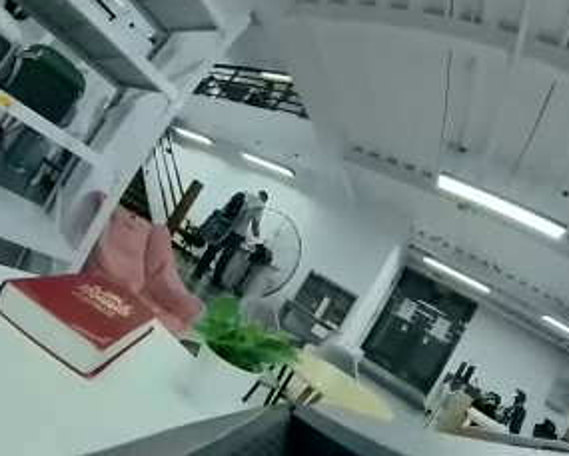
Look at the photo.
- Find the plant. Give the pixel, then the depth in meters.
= (242, 341), 0.4 meters
